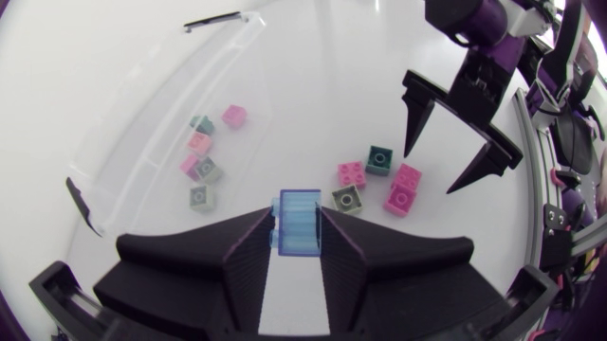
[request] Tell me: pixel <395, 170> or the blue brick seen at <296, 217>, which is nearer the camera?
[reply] Going with the blue brick seen at <296, 217>.
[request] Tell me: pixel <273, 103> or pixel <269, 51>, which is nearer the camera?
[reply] Going with pixel <273, 103>.
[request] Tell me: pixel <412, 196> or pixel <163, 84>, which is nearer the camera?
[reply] Going with pixel <412, 196>.
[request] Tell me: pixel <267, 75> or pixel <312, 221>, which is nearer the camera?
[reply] Going with pixel <312, 221>.
